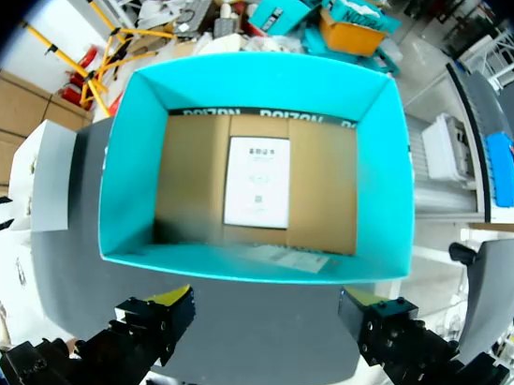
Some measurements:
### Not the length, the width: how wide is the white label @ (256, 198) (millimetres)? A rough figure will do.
109

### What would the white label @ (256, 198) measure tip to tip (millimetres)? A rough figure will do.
161

